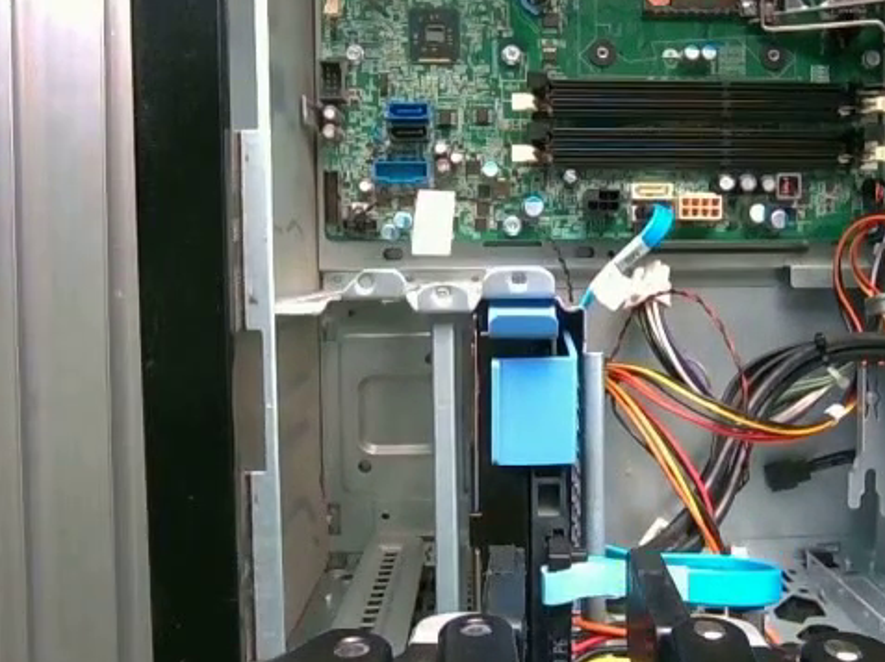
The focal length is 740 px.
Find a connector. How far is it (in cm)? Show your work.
Pixel: (694, 204)
Edge pixels: (676, 207), (722, 207)
Apparent span = 722 - 676 = 46 px
True span ~ 2.0 cm
Depth = focal length * true span / apparent span = 740 * 2.0 / 46 = 32.2 cm
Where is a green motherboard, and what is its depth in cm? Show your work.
Pixel: (550, 54)
Edge pixels: (321, 42), (882, 42)
Apparent span = 882 - 321 = 561 px
True span ~ 24.2 cm
Depth = focal length * true span / apparent span = 740 * 24.2 / 561 = 31.9 cm
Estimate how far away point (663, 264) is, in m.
0.329
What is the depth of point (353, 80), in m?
0.309
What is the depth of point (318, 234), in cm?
31.2
